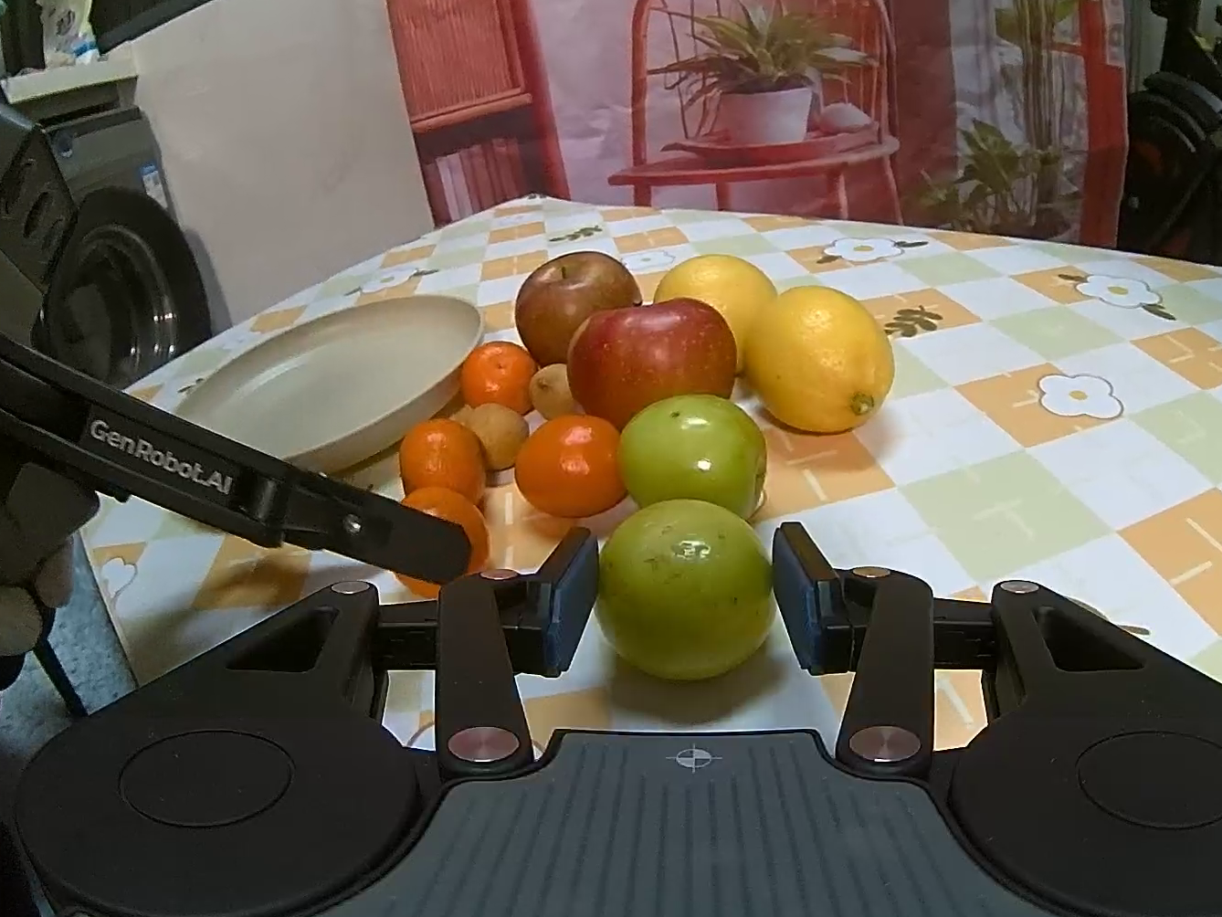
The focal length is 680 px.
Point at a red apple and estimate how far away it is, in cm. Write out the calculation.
Pixel: (633, 358)
Edge pixels: (569, 376), (736, 346)
Size in the image = sqrt((736 - 569)^2 + (376 - 346)^2) = 170 px
Actual size ≈ 6.3 cm
Depth = focal length * actual size / size in the image = 680 * 6.3 / 170 = 25.2 cm
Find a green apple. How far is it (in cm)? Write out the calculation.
Pixel: (689, 448)
Edge pixels: (620, 444), (765, 460)
Size in the image = sqrt((765 - 620)^2 + (460 - 444)^2) = 146 px
Actual size ≈ 4.6 cm
Depth = focal length * actual size / size in the image = 680 * 4.6 / 146 = 21.4 cm
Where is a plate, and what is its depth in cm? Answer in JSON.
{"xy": [339, 386], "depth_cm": 35.9}
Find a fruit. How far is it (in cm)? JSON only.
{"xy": [683, 606], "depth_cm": 13.4}
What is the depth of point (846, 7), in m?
0.901
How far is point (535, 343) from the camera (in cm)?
31.0
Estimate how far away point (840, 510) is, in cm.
22.6
